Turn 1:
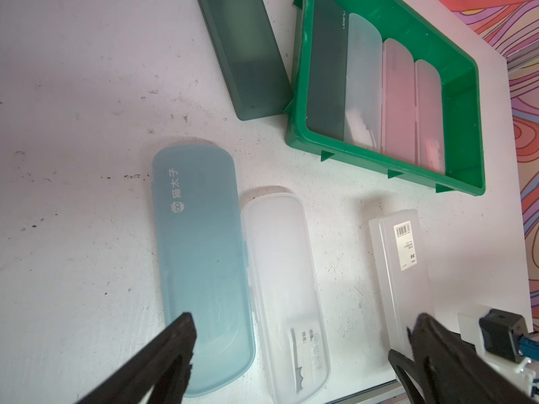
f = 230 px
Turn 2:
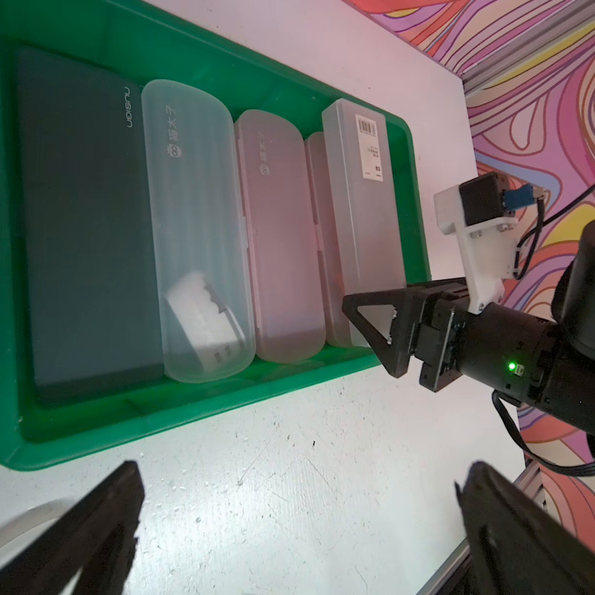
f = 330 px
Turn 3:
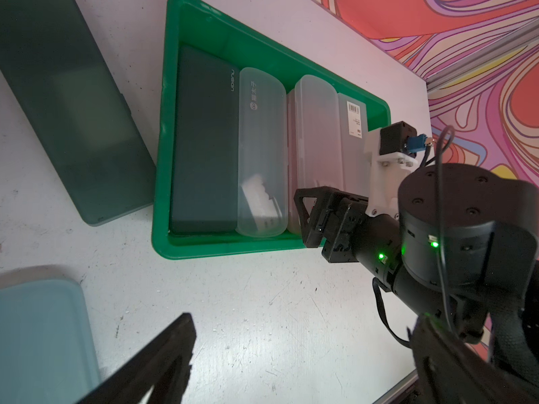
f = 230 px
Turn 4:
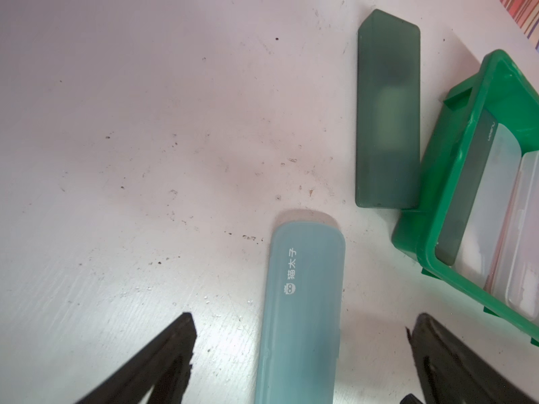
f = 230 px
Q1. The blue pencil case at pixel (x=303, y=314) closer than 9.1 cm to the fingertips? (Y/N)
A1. N

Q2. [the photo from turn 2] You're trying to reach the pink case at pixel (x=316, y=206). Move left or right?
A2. right

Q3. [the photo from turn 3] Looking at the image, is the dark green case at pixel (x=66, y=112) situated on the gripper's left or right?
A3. left

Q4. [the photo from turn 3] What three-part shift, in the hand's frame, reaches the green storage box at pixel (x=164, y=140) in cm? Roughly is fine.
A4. left: 12, then up: 4, then forward: 14

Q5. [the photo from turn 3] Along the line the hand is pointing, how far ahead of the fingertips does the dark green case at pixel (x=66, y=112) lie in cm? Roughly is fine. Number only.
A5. 14

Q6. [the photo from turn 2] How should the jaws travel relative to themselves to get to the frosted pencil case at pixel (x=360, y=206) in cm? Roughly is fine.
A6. right: 6, then up: 1, then forward: 26

